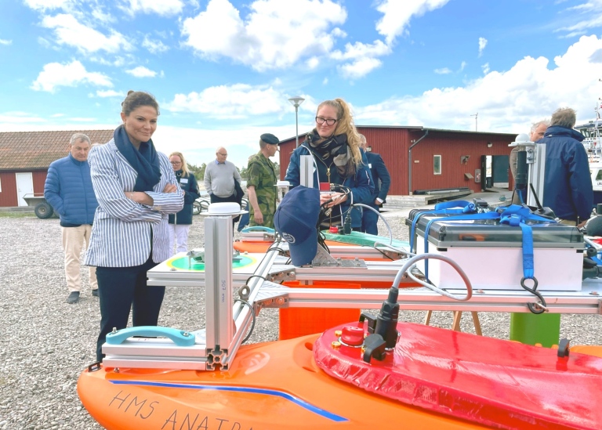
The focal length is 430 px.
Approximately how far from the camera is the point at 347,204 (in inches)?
129

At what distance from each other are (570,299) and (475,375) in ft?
2.32

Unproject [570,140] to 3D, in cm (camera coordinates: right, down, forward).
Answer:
(229, -63, 365)

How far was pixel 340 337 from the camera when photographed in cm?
133

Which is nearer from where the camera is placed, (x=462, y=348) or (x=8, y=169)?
(x=462, y=348)

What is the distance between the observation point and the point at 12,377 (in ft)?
9.93

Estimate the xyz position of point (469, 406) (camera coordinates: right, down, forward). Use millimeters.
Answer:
(421, 479, 1074)

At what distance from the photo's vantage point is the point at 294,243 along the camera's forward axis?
2008 mm

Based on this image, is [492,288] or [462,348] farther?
[492,288]

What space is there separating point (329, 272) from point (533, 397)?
1.08m

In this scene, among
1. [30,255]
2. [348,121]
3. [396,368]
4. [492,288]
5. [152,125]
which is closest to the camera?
[396,368]

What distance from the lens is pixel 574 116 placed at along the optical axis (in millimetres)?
3754

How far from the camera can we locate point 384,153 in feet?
65.4

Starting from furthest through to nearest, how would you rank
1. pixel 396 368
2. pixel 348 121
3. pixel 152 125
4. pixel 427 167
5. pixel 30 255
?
pixel 427 167 > pixel 30 255 > pixel 348 121 > pixel 152 125 > pixel 396 368

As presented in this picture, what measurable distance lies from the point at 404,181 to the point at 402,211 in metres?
4.58

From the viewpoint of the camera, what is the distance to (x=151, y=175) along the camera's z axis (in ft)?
7.79

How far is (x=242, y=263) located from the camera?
2092 millimetres

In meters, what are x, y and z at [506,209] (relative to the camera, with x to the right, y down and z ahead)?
(0.89, -0.02, 1.85)

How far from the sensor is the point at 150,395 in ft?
4.05

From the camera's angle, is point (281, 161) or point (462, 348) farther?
point (281, 161)

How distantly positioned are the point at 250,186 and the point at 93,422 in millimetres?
3576

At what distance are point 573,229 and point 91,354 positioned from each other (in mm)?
3414

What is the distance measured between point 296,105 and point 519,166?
1238 centimetres
